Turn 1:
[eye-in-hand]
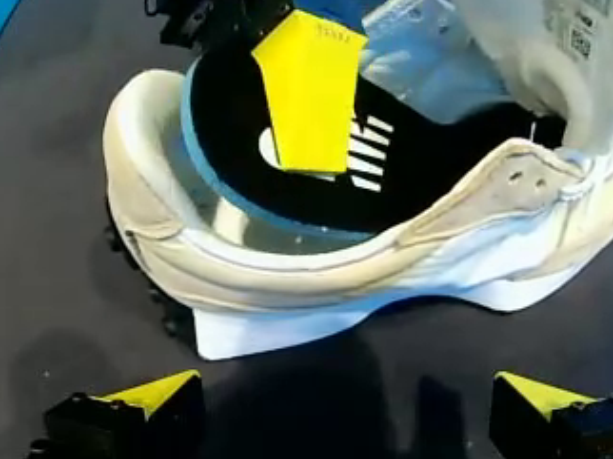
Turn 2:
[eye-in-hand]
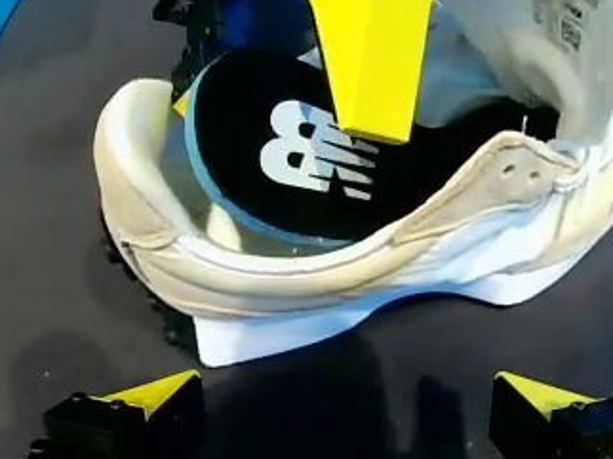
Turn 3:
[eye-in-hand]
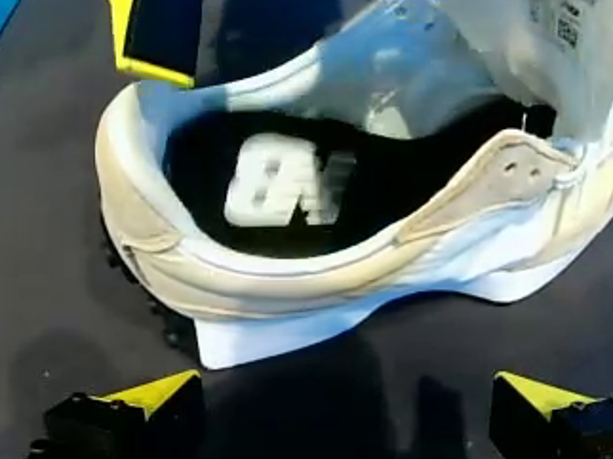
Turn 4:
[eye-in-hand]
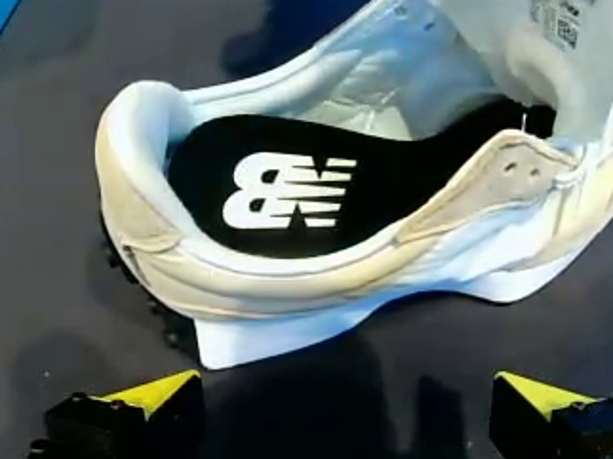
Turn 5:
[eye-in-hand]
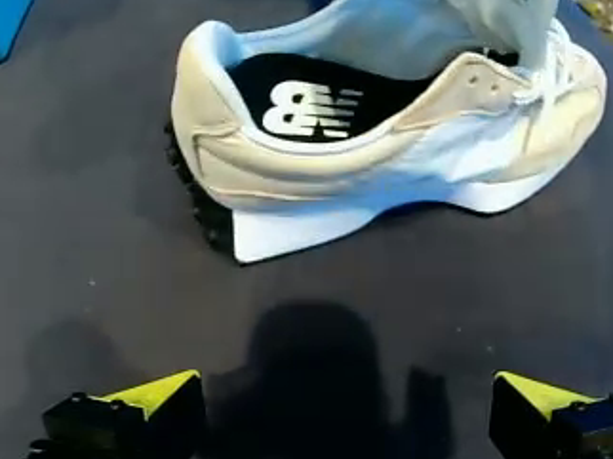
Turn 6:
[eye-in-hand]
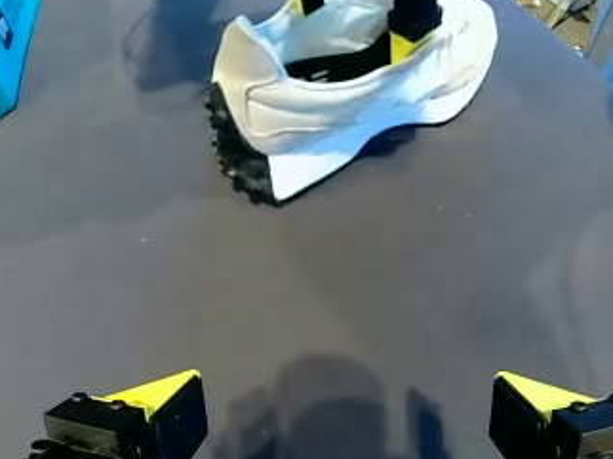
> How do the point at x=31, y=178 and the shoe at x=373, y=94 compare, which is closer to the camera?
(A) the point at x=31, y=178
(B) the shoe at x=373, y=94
(B) the shoe at x=373, y=94
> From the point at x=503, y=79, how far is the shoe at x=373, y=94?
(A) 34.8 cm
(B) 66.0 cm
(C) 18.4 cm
(C) 18.4 cm
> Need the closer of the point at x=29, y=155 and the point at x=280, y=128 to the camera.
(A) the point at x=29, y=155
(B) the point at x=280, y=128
(B) the point at x=280, y=128
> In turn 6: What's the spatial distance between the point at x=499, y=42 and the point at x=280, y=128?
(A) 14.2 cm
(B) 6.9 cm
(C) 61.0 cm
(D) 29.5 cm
(D) 29.5 cm
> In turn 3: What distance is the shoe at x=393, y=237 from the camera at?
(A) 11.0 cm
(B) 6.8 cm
(A) 11.0 cm
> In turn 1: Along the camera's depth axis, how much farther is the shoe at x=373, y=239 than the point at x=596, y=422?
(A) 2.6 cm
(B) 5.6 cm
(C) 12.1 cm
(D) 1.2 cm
(B) 5.6 cm
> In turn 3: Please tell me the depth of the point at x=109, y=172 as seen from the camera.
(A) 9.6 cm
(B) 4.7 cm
(A) 9.6 cm
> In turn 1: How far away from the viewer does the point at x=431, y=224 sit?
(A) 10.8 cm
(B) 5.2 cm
(A) 10.8 cm
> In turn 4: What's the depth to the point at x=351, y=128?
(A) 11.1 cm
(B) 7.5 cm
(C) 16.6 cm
(C) 16.6 cm
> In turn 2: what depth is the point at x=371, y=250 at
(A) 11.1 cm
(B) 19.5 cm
(A) 11.1 cm
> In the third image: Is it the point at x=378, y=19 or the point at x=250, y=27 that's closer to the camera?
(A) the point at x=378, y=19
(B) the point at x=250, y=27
(A) the point at x=378, y=19
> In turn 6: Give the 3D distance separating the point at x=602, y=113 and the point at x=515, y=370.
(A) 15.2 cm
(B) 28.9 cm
(B) 28.9 cm
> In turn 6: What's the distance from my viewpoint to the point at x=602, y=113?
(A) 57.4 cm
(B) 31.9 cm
(B) 31.9 cm
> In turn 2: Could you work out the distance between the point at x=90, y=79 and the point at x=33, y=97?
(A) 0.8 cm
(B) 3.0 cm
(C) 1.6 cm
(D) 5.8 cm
(D) 5.8 cm
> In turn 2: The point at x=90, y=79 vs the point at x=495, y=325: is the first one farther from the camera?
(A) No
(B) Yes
(B) Yes
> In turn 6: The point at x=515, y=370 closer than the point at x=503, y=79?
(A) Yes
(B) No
(A) Yes
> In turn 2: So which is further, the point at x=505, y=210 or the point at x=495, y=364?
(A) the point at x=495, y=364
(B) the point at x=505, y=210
(A) the point at x=495, y=364
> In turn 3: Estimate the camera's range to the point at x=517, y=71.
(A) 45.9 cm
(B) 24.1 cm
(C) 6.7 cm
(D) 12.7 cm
(D) 12.7 cm
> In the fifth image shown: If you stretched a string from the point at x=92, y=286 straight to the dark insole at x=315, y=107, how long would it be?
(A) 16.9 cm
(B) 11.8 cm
(A) 16.9 cm
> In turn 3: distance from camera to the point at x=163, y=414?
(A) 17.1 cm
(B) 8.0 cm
(B) 8.0 cm
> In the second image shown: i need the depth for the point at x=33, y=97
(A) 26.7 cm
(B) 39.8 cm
(A) 26.7 cm
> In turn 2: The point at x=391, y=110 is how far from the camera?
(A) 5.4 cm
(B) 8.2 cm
(B) 8.2 cm
